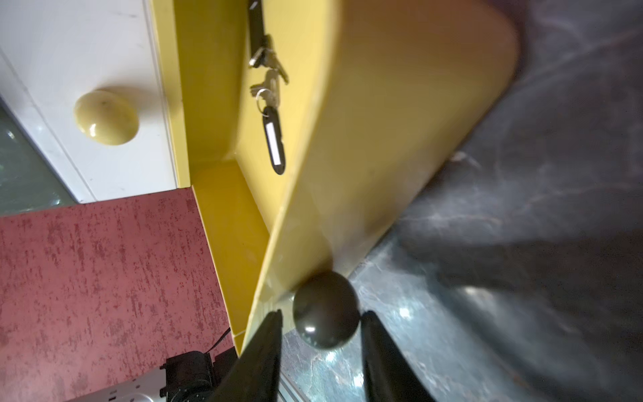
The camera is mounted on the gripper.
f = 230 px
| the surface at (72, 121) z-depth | 13.6 centimetres. |
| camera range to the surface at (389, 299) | 11.7 centimetres. |
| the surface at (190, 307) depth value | 68.7 centimetres. |
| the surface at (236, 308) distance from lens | 17.3 centimetres. |
